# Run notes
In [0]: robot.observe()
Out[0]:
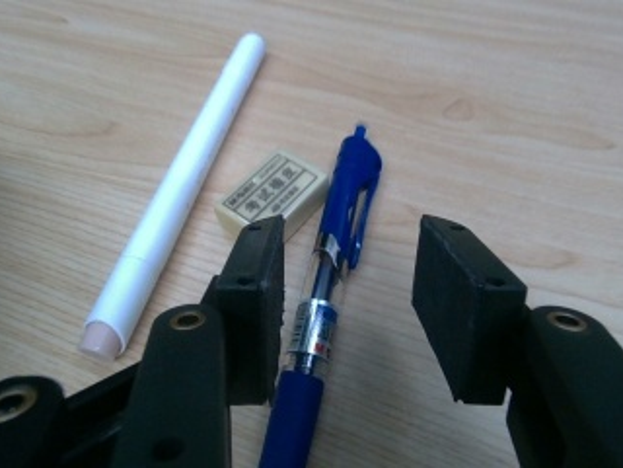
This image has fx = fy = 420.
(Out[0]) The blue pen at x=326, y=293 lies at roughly 12.0cm from the camera.
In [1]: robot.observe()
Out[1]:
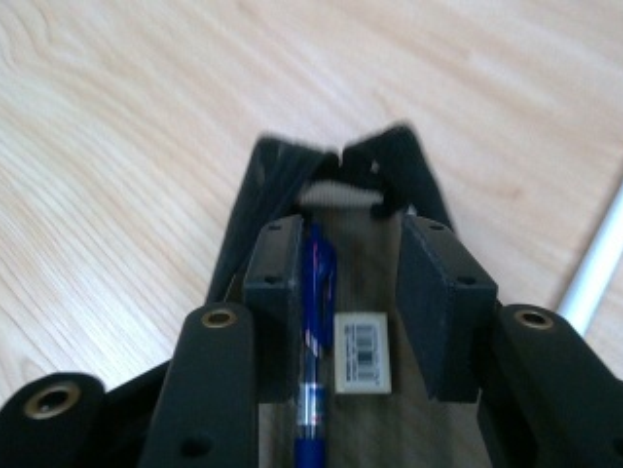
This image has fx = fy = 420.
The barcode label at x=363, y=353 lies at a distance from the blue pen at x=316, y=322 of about 2.3cm.
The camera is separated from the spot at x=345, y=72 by 25.2cm.
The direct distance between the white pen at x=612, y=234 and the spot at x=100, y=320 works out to 24.1cm.
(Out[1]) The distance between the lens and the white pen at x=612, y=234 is 19.2cm.
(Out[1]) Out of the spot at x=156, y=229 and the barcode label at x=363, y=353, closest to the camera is the barcode label at x=363, y=353.
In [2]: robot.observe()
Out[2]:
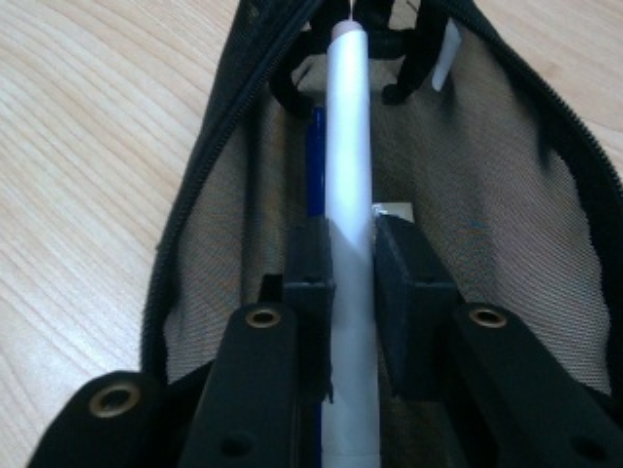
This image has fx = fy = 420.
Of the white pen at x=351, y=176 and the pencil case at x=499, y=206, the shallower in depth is the white pen.
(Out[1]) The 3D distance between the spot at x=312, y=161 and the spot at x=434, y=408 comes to 11.4cm.
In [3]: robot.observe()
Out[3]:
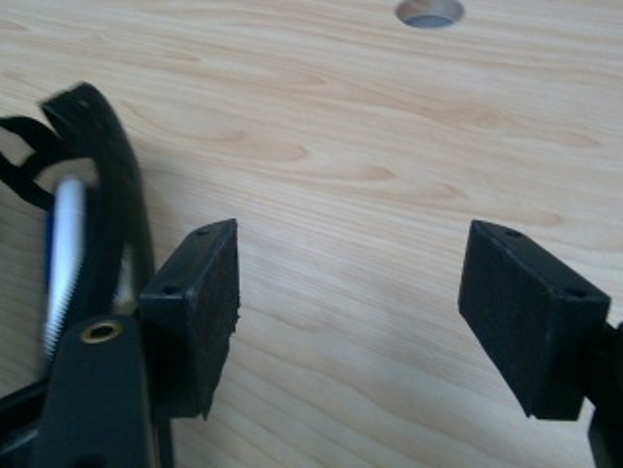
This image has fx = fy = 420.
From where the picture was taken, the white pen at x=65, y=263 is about 19.0cm away.
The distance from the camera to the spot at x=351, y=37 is 30.3cm.
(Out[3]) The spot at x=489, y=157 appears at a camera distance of 22.7cm.
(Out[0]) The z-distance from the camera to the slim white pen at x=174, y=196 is 13.9cm.
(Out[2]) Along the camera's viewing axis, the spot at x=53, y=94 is 18.8cm out.
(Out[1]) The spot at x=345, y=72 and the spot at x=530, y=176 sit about 11.9cm from each other.
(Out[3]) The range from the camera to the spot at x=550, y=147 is 22.7cm.
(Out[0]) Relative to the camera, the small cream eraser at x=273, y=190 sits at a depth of 13.7cm.
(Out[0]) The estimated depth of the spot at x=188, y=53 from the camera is 20.0cm.
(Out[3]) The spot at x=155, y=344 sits 7.3cm from the camera.
